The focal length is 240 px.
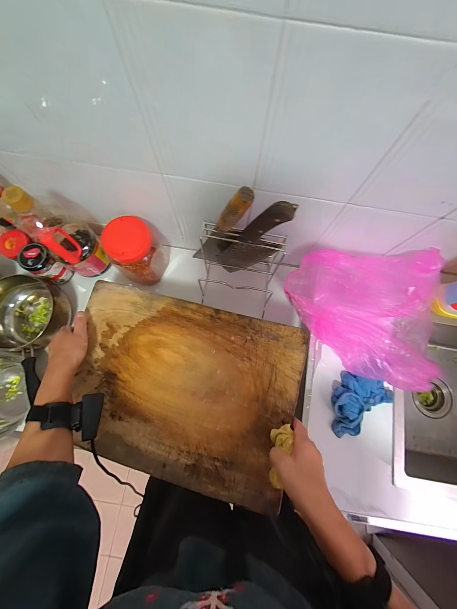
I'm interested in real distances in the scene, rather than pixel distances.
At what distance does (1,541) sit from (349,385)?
0.525 m

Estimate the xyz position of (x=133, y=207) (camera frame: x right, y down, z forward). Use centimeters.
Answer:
(-23.5, -24.0, 60.3)

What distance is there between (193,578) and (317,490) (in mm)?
227

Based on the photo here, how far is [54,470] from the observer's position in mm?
318

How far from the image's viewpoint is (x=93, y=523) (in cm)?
30.6

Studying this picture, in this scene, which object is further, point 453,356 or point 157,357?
point 453,356

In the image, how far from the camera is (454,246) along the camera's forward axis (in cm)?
46.4

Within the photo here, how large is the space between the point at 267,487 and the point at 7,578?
32.3 centimetres

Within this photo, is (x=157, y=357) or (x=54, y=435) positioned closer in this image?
(x=54, y=435)

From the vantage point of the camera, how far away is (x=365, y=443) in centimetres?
46.9

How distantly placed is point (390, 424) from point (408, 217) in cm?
38.7

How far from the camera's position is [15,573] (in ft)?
0.748

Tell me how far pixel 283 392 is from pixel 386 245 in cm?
35.7

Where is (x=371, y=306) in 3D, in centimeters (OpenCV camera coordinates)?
(26.2, 0.4, 44.4)

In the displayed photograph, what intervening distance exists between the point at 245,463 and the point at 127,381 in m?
0.261

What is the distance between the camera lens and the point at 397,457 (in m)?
0.464

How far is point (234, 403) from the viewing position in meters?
0.442

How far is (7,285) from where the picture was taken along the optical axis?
543 millimetres

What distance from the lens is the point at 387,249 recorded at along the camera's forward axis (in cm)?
49.9

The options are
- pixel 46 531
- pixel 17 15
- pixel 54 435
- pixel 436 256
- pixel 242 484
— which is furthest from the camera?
pixel 17 15

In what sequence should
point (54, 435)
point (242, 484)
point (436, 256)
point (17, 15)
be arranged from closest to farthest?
point (54, 435) < point (242, 484) < point (436, 256) < point (17, 15)

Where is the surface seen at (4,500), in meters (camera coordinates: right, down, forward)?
(-0.248, 0.216, 0.269)

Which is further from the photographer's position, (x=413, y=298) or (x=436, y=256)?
(x=436, y=256)
